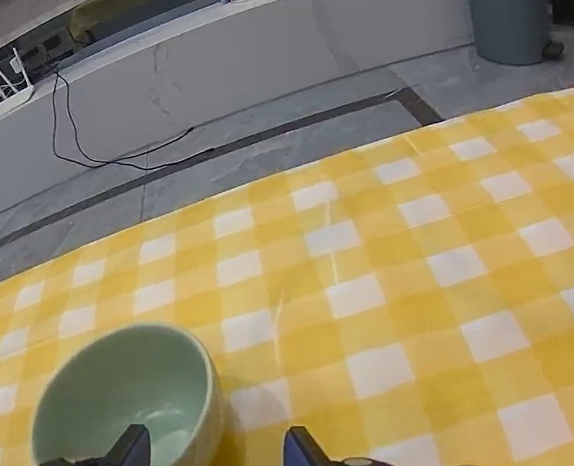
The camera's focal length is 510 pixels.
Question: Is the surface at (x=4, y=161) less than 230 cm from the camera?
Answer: Yes.

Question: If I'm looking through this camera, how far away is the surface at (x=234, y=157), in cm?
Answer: ~134 cm.

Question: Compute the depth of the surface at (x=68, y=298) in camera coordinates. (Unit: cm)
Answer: ~37 cm.

